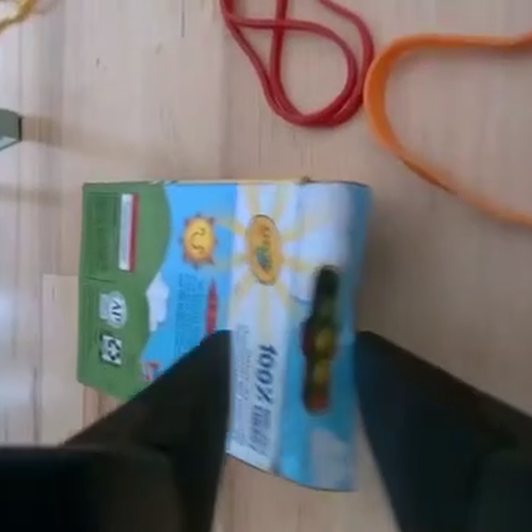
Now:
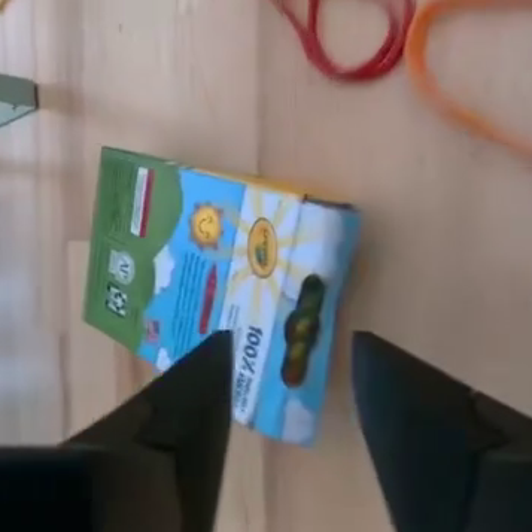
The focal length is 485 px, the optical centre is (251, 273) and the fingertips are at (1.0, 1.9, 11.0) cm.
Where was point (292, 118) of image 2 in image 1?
[254, 162]
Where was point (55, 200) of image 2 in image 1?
[36, 230]
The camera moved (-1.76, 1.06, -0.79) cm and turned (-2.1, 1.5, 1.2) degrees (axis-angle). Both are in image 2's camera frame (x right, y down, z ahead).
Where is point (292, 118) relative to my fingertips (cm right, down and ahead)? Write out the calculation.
Match in image 1: (254, 162)
Lens distortion: small
Without the rotation = (254, 162) rotated by (2.1, -1.5, -1.2) degrees = (239, 143)
Shift in x = 239 - 292 = -53 px
Pixels from centre = 239 - 251 = -12 px
Depth = (focal length * move right - pixels from centre * move ahead) / shift = (485 * (-1.76) - (-12) * (-0.79)) / (-53) = (-853.6 - 9.48) / (-53) = -863.08 / (-53) = 16.3 cm
Right of the camera = (x - centre x) * depth / focal length = (292 - 251) * 16.3 / 485 = 1.4 cm
Down from the camera = (y - centre y) * depth / focal length = (118 - 273) * 16.3 / 485 = -5.2 cm
Offset = (right, down, depth) - fingertips = (1.4, -5.2, 16.3) - (1.0, 1.9, 11.0) = (0.4, -7.1, 5.3) cm
Would the fingertips close on that exact spot? no
